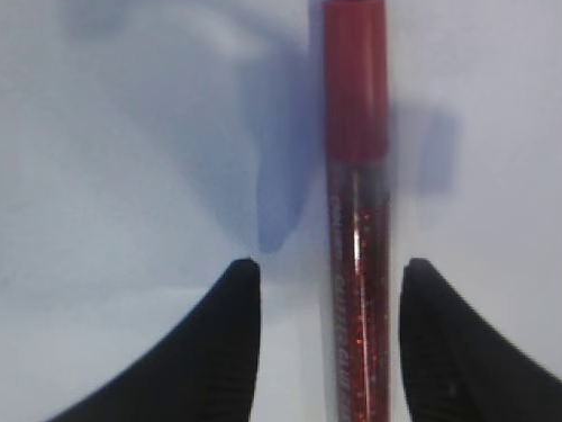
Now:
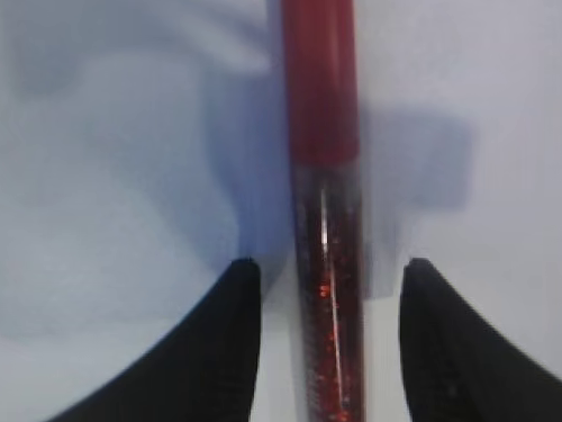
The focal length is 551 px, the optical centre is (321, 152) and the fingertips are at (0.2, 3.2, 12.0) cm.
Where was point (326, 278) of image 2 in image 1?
[356, 264]
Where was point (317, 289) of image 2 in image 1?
[348, 274]
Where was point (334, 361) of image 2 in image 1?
[361, 341]
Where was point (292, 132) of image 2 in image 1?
[328, 130]
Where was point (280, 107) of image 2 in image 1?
[317, 107]
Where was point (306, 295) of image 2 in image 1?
[338, 279]
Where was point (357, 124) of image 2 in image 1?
[387, 125]
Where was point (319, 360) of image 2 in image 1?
[349, 340]
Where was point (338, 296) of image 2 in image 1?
[367, 281]
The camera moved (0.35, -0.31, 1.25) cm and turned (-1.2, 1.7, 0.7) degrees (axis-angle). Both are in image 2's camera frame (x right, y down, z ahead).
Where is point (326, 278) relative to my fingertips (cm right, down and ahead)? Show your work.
In image 1: (356, 264)
Lens distortion: small
With the camera's turn undone = (356, 264) rotated by (1.2, -1.7, -0.7) degrees = (341, 252)
Disparity in y = 252 − 278 = -26 px
Pixels from centre = 252 − 152 = 100 px
Depth = (focal length × move down − pixels from centre × move ahead) ÷ disparity = (551 × (-0.31) − 100 × 1.25) ÷ (-26) = (-170.81 − 125) ÷ (-26) = -295.81 ÷ (-26) = 11.4 cm
Right of the camera = (x − centre x) × depth ÷ focal length = (326 − 321) × 11.4 ÷ 551 = 0.1 cm
Down from the camera = (y − centre y) × depth ÷ focal length = (278 − 152) × 11.4 ÷ 551 = 2.6 cm
From the fingertips = (right, down, depth) − fingertips = (0.1, 2.6, 11.4) − (0.2, 3.2, 12.0) = (-0.1, -0.6, -0.6) cm
Between the fingers? yes
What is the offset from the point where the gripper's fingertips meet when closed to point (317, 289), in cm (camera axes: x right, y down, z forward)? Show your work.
In image 1: (348, 274)
Lens distortion: small
With the camera's turn undone = (348, 274) rotated by (1.2, -1.7, -0.7) degrees = (333, 262)
Disparity in y = 262 − 289 = -27 px
Pixels from centre = 262 − 152 = 110 px
Depth = (focal length × move down − pixels from centre × move ahead) ÷ disparity = (551 × (-0.31) − 110 × 1.25) ÷ (-27) = (-170.81 − 137.5) ÷ (-27) = -308.31 ÷ (-27) = 11.4 cm
Right of the camera = (x − centre x) × depth ÷ focal length = (317 − 321) × 11.4 ÷ 551 = -0.1 cm
Down from the camera = (y − centre y) × depth ÷ focal length = (289 − 152) × 11.4 ÷ 551 = 2.8 cm
From the fingertips = (right, down, depth) − fingertips = (-0.1, 2.8, 11.4) − (0.2, 3.2, 12.0) = (-0.3, -0.4, -0.6) cm
Between the fingers? yes
